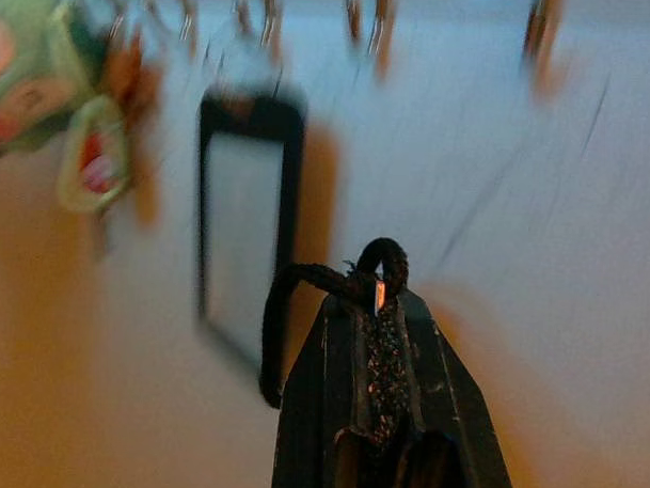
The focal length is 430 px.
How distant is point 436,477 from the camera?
66 mm

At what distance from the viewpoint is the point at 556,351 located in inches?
4.20

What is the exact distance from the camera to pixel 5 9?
0.475 feet

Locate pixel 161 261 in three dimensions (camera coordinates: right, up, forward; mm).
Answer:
(-75, -8, 197)

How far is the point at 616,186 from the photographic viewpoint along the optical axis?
0.306 feet

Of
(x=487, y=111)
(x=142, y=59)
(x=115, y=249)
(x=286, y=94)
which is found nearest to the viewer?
(x=487, y=111)

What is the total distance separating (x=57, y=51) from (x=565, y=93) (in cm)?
16.7

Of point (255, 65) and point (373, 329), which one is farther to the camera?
point (255, 65)

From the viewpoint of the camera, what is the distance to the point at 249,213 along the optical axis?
0.152 meters

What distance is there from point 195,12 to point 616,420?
17.6 cm

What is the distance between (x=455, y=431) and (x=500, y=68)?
0.265ft

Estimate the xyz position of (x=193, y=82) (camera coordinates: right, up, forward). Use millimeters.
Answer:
(-49, 60, 160)

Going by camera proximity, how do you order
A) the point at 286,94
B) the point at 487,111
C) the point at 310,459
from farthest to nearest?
the point at 286,94, the point at 487,111, the point at 310,459

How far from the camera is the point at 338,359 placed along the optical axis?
77 mm

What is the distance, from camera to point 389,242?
95 mm

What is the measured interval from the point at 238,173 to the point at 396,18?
72 millimetres

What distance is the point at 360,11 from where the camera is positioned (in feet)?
0.383

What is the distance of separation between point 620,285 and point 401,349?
5.7 cm

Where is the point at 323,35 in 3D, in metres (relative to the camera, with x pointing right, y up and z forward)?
(0.000, 0.061, 0.125)

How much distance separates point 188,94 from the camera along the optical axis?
163mm

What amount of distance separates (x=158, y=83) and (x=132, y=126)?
0.026m

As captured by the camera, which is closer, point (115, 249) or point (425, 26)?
point (425, 26)

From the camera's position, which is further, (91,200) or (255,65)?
(91,200)
